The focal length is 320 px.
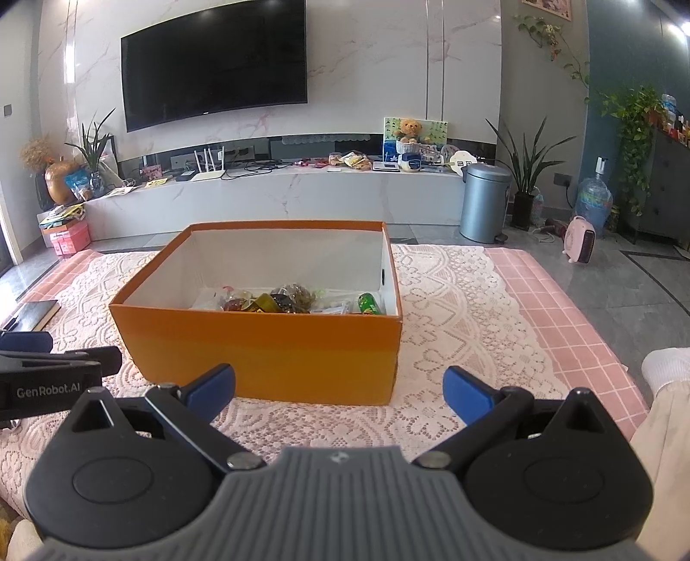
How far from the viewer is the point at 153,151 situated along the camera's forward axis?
5.687ft

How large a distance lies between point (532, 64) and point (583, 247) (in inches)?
46.49

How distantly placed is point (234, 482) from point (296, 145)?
6.538 feet

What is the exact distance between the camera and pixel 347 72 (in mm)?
1499

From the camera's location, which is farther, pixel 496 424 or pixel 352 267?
pixel 352 267

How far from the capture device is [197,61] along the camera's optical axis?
4.387ft

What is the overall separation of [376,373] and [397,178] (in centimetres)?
151.4

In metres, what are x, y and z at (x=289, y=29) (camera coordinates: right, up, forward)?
(-0.291, 1.374, 1.270)

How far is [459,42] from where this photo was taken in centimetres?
135.1

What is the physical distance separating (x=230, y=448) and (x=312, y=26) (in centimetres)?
195.4

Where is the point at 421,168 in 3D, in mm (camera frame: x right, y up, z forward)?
(426, 676, 1659)

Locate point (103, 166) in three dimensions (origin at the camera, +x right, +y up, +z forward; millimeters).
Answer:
(-1655, 856, 1640)

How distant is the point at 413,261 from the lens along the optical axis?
0.58 meters

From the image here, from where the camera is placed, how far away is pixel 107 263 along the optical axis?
59.5cm

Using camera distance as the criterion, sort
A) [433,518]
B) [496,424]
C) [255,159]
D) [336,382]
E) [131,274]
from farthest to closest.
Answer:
[255,159]
[131,274]
[336,382]
[496,424]
[433,518]

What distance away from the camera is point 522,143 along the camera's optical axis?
1687mm

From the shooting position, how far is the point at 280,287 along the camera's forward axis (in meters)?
0.49

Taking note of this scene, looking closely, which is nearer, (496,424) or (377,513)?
(377,513)

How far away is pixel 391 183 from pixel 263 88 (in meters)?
0.89

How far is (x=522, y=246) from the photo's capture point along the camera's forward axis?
155.0 centimetres

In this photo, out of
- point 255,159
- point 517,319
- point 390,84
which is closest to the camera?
point 517,319

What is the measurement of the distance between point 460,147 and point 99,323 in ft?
6.43
